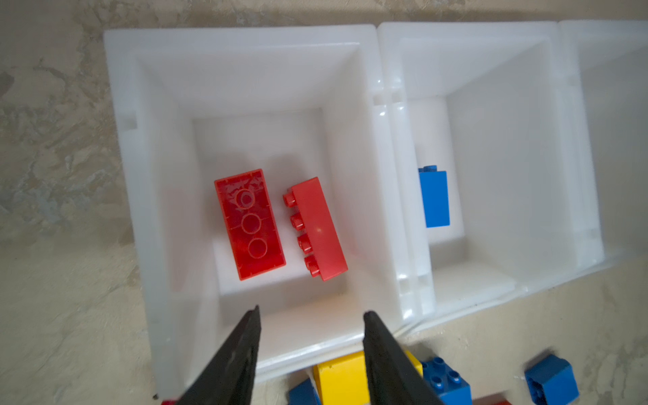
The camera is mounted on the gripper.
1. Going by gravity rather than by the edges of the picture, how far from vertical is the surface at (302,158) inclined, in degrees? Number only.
88
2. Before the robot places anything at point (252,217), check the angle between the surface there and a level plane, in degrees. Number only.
3
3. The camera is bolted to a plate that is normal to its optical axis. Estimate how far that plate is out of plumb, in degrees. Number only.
76
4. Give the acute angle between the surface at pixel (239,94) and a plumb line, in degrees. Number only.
3
